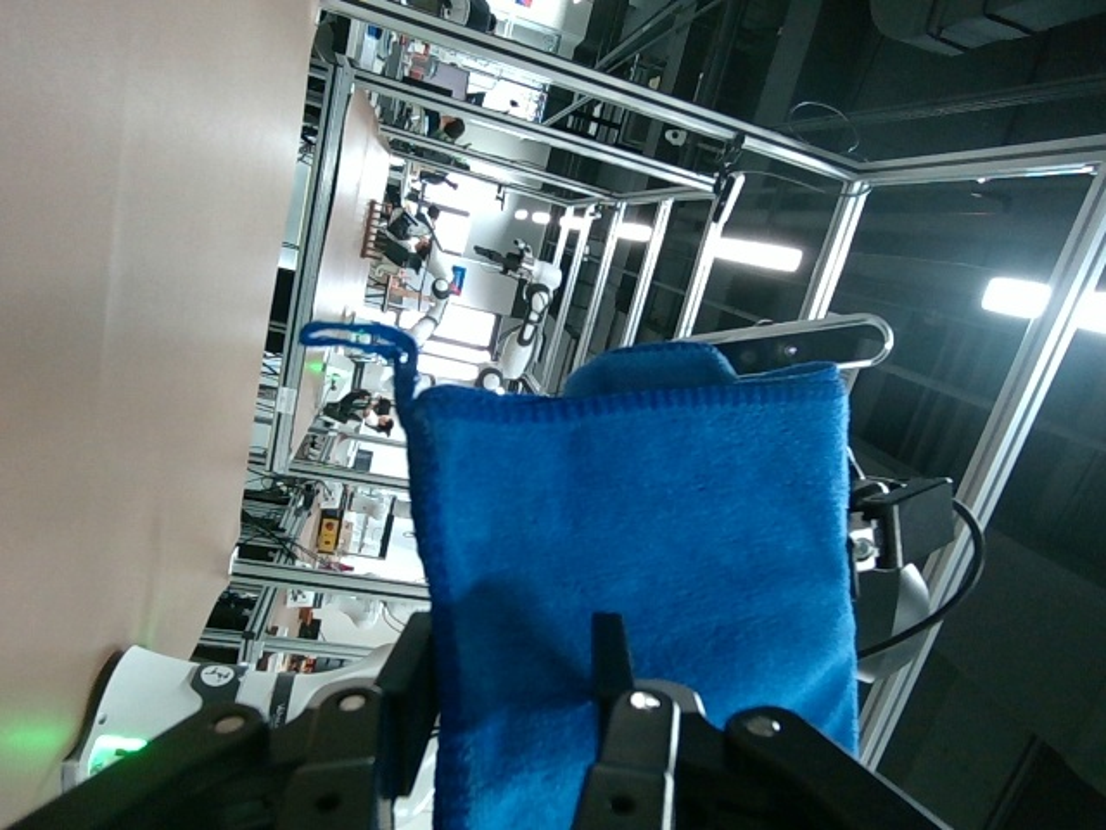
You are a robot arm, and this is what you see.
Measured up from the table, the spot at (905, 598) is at 54.3 cm.
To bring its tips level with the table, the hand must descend 30.1 cm.
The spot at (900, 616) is 54.3 cm above the table.
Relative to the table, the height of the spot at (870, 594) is 52.1 cm.
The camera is 25.9 cm above the table.
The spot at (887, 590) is 52.9 cm above the table.
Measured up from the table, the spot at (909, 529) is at 53.3 cm.
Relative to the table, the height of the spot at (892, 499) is 52.0 cm.
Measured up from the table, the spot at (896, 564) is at 52.4 cm.
